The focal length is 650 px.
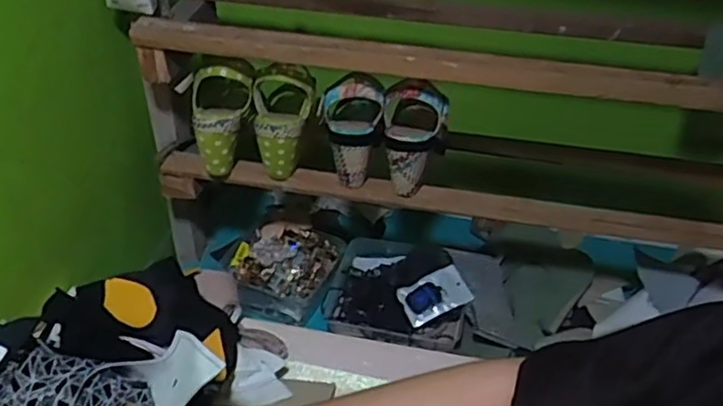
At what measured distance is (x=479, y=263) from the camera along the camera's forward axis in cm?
101.5

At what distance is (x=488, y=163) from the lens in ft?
3.26

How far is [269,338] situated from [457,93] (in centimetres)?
42.4

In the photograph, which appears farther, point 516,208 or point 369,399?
point 516,208

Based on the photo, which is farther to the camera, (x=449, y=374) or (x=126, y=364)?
(x=126, y=364)

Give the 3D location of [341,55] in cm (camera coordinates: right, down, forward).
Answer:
(-2.3, -17.1, 74.6)

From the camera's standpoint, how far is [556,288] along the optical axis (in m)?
1.00

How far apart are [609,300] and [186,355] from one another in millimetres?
682

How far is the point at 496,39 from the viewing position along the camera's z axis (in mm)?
896

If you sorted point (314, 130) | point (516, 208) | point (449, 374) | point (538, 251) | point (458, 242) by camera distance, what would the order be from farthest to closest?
1. point (458, 242)
2. point (538, 251)
3. point (314, 130)
4. point (516, 208)
5. point (449, 374)

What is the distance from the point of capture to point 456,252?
101.8 cm

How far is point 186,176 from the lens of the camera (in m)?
0.91

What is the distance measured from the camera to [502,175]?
1031mm

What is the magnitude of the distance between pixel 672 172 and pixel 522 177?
216 millimetres

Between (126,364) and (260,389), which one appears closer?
(126,364)

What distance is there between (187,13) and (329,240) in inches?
16.28

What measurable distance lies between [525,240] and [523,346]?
0.670 ft

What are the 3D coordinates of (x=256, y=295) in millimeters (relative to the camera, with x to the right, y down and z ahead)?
(-157, 139, 969)

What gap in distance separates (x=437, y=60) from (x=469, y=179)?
359 millimetres

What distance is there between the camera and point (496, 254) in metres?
1.04

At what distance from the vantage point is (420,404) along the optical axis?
45.6cm

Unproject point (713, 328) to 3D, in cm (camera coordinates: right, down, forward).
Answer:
(16.7, 6.0, 30.6)

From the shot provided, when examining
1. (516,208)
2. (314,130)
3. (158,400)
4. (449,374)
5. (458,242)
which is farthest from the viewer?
(458,242)
